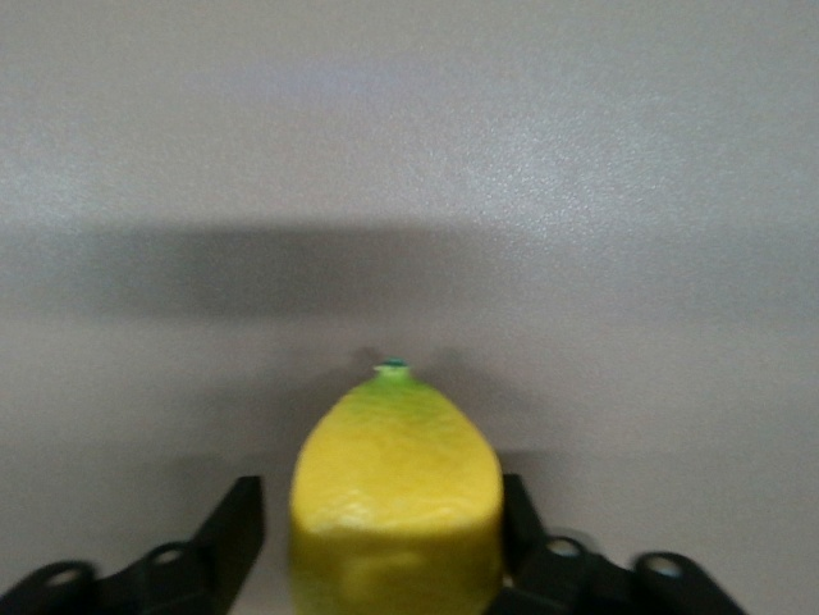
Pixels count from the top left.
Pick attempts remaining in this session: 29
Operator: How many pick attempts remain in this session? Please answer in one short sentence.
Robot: There are 29 pick attempts remaining.
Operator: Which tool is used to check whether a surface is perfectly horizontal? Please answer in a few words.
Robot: A spirit level
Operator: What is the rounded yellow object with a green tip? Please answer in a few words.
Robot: A lemon
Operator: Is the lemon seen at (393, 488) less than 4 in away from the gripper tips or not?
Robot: Yes
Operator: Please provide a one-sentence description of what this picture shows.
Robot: A yellow lemon with a green tip is positioned between two black gripper fingers in front of a plain grey surface.
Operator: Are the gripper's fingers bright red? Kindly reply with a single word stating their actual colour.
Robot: Black
